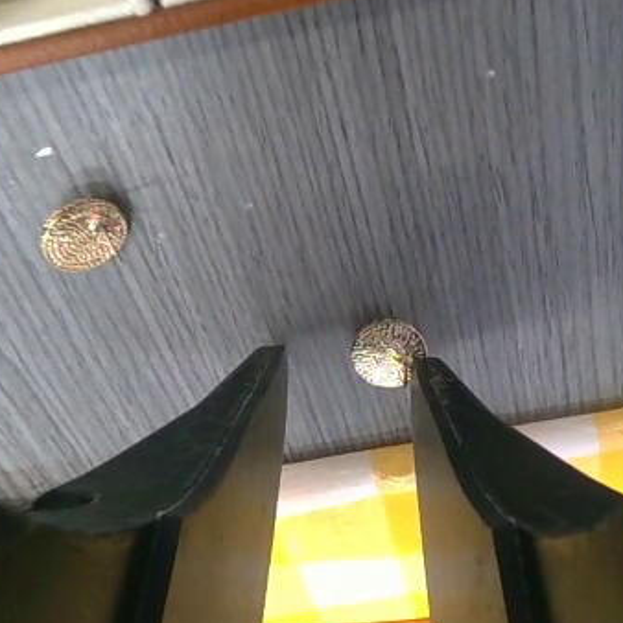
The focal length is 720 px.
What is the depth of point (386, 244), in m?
0.141
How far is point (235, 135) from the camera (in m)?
0.126
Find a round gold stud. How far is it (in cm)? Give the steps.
Location: (83, 235)
Opposite edges: (43, 235), (126, 235)
Size in pixels = 126 − 43 = 83 px
Real size ≈ 1.4 cm
Depth = focal length × real size ÷ size in pixels = 720 × 1.4 ÷ 83 = 12.1 cm
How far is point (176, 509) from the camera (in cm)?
6.7
